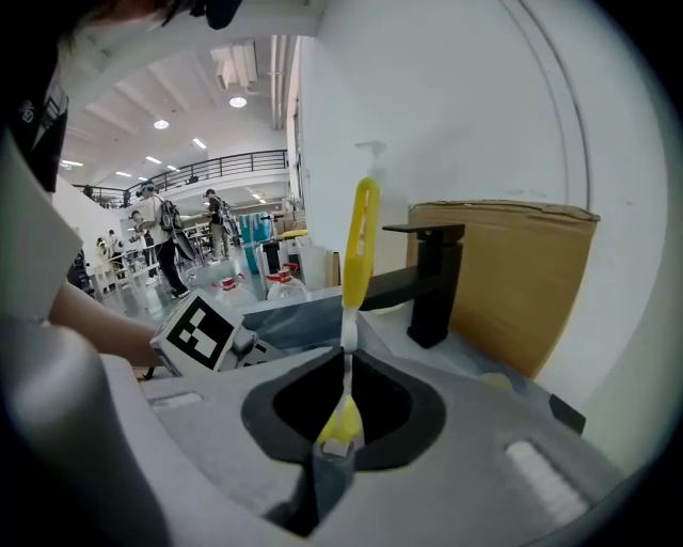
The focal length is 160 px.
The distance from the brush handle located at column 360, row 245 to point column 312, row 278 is 114 cm.
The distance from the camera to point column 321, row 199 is 131 cm.
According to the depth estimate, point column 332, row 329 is 42 cm from the camera.
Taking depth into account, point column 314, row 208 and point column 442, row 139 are 160 cm apart.
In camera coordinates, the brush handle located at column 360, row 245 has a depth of 10 cm.
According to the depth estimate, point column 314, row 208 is 168 cm from the camera.
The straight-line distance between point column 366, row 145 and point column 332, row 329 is 42 cm.
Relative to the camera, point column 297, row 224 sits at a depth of 255 cm.
